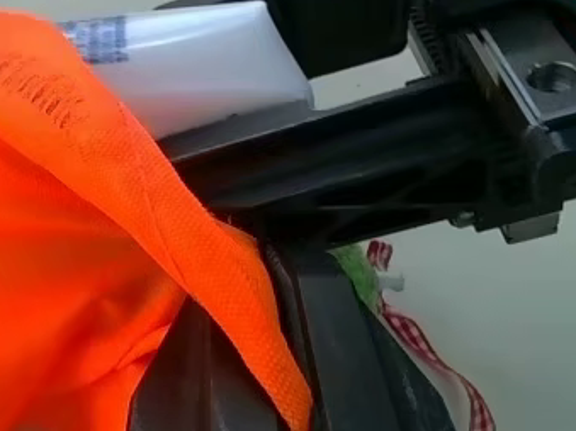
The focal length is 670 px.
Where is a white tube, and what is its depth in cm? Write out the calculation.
Pixel: (192, 67)
Opposite edges: (180, 8), (193, 126)
Span in the image = √((193 - 180)² + (126 - 8)²) = 119 px
True span ≈ 1.9 cm
Depth = focal length · true span / span in the image = 670 · 1.9 / 119 = 10.7 cm
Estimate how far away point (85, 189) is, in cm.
7.6
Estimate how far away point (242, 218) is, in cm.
9.8
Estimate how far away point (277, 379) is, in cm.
6.6
